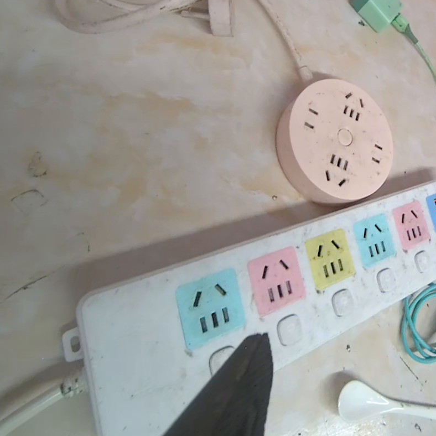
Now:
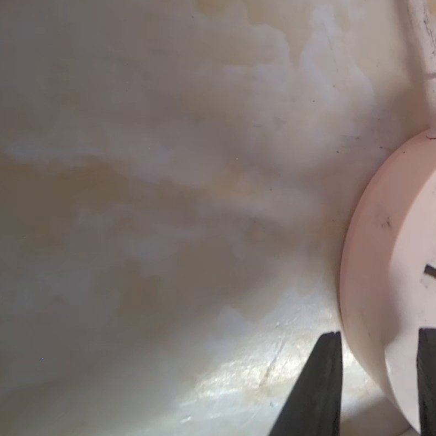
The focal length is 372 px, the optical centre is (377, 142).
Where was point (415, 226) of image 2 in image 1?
[297, 108]
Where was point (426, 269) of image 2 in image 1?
[305, 123]
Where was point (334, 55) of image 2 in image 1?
[262, 66]
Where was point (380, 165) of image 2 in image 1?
[288, 106]
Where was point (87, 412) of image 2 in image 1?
[188, 181]
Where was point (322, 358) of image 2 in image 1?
on the gripper
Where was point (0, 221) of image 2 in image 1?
[159, 114]
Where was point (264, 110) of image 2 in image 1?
[238, 84]
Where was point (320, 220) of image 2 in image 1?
[265, 125]
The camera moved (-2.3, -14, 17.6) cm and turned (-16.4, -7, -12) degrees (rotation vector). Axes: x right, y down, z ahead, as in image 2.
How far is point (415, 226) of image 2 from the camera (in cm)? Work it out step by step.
Same point in image 1: (297, 108)
Lens distortion: small, but non-square pixels can throw off triangulation
Estimated depth ≈ 10.5 cm
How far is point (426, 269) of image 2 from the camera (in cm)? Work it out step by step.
Same point in image 1: (305, 123)
Lens distortion: small, but non-square pixels can throw off triangulation
Estimated depth ≈ 10.8 cm
